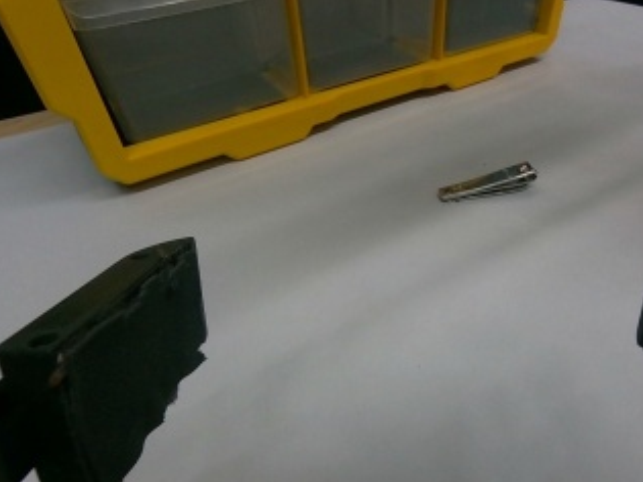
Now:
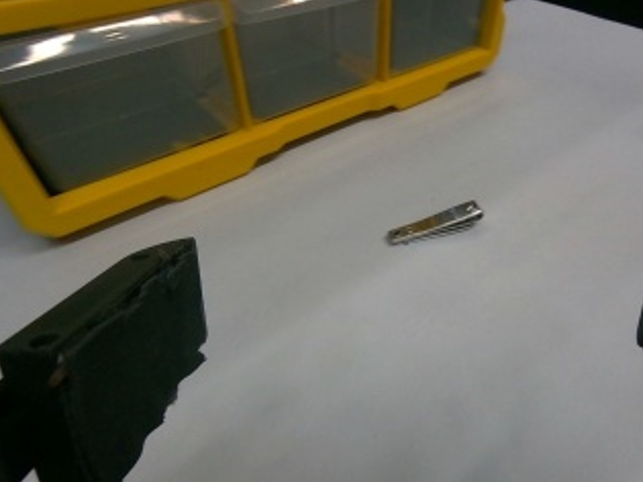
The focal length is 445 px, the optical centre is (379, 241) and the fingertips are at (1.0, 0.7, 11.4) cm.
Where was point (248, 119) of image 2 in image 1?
[306, 86]
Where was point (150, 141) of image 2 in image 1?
[215, 102]
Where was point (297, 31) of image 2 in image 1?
[355, 14]
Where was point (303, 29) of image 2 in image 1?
[361, 12]
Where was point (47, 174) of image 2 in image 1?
[123, 124]
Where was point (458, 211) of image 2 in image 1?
[511, 171]
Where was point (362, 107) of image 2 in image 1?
[416, 83]
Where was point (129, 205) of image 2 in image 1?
[194, 159]
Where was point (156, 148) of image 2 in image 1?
[220, 110]
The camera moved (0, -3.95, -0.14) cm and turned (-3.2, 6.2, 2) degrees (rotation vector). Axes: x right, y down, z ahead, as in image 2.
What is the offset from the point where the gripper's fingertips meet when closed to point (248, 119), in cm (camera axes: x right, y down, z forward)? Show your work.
Match in image 1: (306, 86)
Lens distortion: small
Corrected for the turn = (306, 86) rotated by (3.2, -6.2, -2) degrees = (247, 57)
Shift in y = 57 - 119 = -62 px
Pixels from centre = 57 - 241 = -184 px
Depth = (focal length * move down - pixels from centre * move ahead) / shift = (445 * (-3.95) - (-184) * (-0.14)) / (-62) = (-1757.75 - 25.76) / (-62) = -1783.51 / (-62) = 28.8 cm
Right of the camera = (x - centre x) * depth / focal length = (248 - 379) * 28.8 / 445 = -8.5 cm
Down from the camera = (y - centre y) * depth / focal length = (119 - 241) * 28.8 / 445 = -7.9 cm
Offset = (right, down, depth) - fingertips = (-8.5, -7.9, 28.8) - (1.0, 0.7, 11.4) = (-9.5, -8.6, 17.4) cm
Between the fingers? no
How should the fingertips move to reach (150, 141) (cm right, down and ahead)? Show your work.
Match in image 1: (215, 102)
Lens distortion: small
Corrected for the turn = (215, 102) rotated by (3.2, -6.2, -2) degrees = (148, 74)
Shift in y = 74 - 141 = -67 px
Pixels from centre = 74 - 241 = -167 px
Depth = (focal length * move down - pixels from centre * move ahead) / shift = (445 * (-3.95) - (-167) * (-0.14)) / (-67) = (-1757.75 - 23.38) / (-67) = -1781.13 / (-67) = 26.6 cm
Right of the camera ≈ -13.9 cm
Down from the camera ≈ -6.0 cm
Offset = (right, down, depth) - fingertips = (-13.9, -6.0, 26.6) - (1.0, 0.7, 11.4) = (-14.9, -6.7, 15.2) cm
Between the fingers? no
